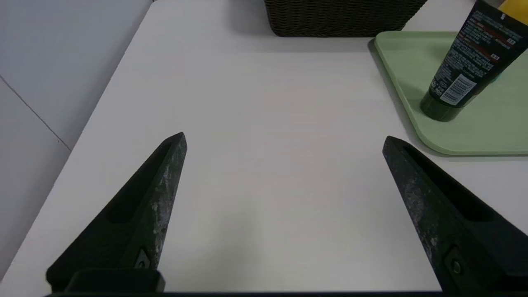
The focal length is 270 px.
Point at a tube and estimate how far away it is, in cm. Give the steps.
Location: (466, 66)
Endpoints: (452, 43), (501, 72)
Size in pixels = √((501 - 452)² + (72 - 43)²) = 57 px
Real size ≈ 6.2 cm
Distance = focal length × real size / size in pixels = 270 × 6.2 / 57 = 29.4 cm
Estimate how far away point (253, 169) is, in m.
0.300
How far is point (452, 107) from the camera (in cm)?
32.4
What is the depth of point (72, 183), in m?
0.289
